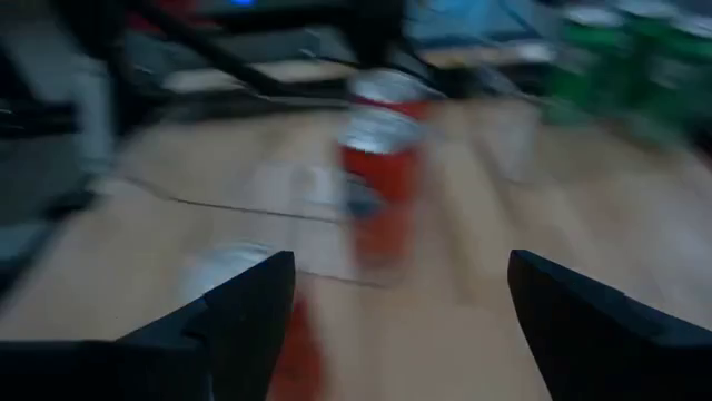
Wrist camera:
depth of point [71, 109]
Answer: Looks like 55.1 centimeters.
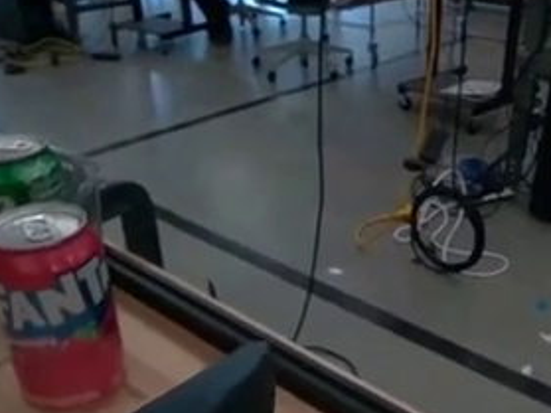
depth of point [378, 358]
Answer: Looks like 175.2 centimeters.
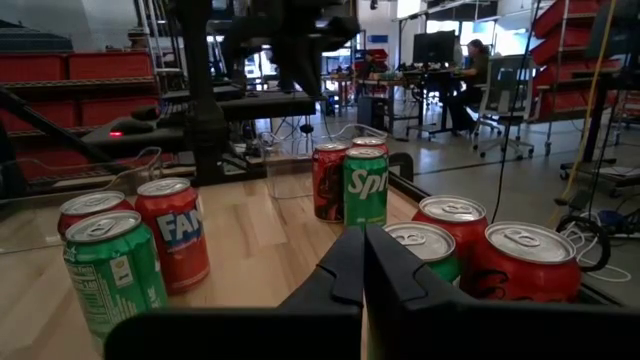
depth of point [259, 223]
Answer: Looks like 54.2 centimeters.
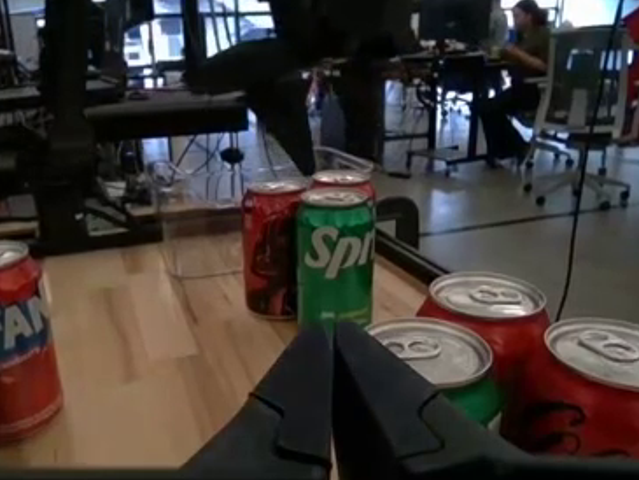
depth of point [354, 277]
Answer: Looks like 46.8 centimeters.
